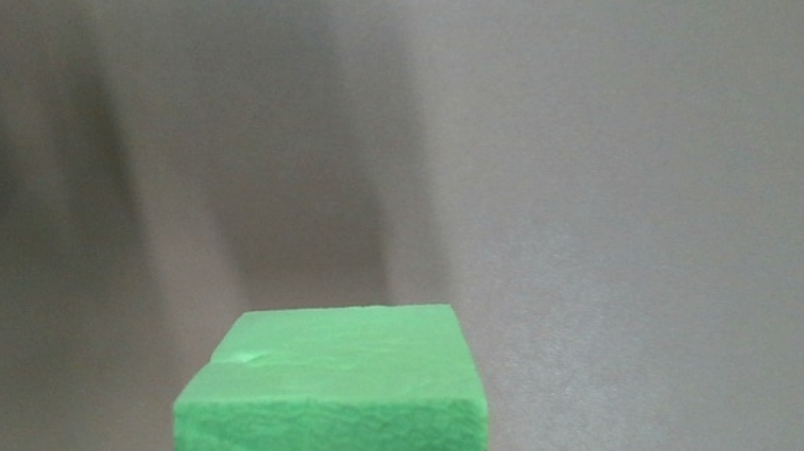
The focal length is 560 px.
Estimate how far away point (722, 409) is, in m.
0.24
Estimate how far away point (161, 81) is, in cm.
24.9
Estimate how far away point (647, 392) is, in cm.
24.7
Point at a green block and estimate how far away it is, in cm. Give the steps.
Location: (330, 427)
Edges: (175, 443), (486, 443)
Apparent size = 486 - 175 = 311 px
True size ≈ 6.0 cm
Depth = focal length · true size / apparent size = 560 · 6.0 / 311 = 10.8 cm
